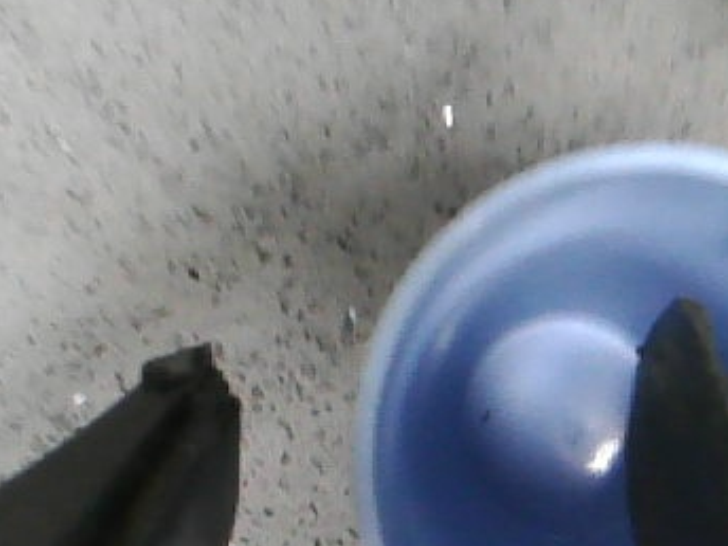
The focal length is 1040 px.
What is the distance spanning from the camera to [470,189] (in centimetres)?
24.1

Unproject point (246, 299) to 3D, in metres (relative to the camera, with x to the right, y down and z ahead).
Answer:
(-0.027, 0.006, 0.242)

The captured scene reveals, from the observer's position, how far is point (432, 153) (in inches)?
9.54

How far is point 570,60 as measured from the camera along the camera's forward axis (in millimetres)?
242

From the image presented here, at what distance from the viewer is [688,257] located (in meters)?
0.166

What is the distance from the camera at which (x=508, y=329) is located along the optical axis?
0.730 ft

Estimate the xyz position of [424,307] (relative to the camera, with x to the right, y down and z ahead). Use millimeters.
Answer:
(9, 5, 158)

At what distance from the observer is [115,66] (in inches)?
9.83

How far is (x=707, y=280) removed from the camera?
6.56 inches

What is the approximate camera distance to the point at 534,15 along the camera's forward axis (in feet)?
0.800

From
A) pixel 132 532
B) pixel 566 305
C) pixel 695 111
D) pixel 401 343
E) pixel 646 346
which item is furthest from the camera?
pixel 695 111

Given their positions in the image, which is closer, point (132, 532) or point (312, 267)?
point (132, 532)

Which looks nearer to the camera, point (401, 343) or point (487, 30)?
point (401, 343)

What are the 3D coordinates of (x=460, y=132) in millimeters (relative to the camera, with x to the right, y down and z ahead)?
(23, -33, 242)

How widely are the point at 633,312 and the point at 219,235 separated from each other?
9.7 cm

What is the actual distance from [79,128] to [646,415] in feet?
0.558

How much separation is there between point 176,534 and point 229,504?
0.020m

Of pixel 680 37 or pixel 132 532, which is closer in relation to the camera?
pixel 132 532

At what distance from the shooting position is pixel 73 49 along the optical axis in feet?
0.823

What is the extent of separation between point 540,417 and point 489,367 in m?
0.015

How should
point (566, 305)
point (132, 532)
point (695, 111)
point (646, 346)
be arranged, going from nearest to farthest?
point (132, 532)
point (646, 346)
point (566, 305)
point (695, 111)

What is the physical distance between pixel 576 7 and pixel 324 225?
0.263 feet

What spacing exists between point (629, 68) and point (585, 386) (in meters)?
0.077
